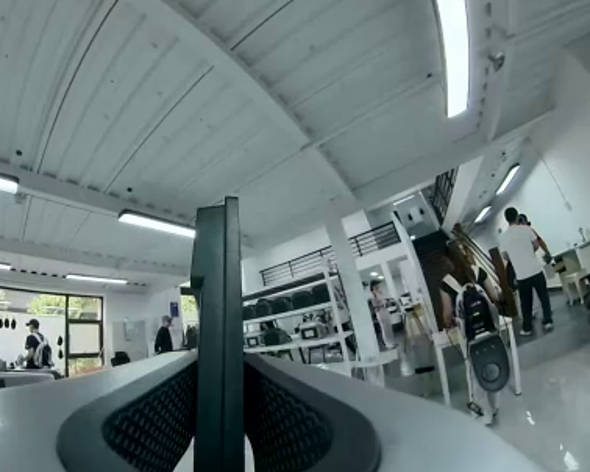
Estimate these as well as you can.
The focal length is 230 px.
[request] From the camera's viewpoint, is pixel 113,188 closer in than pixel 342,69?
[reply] no
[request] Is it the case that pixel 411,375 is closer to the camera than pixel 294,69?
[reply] no
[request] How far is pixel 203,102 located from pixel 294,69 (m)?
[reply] 0.72
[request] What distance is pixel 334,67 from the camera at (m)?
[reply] 1.63
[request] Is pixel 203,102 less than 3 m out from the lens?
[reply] yes
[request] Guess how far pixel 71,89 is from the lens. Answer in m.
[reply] 0.96
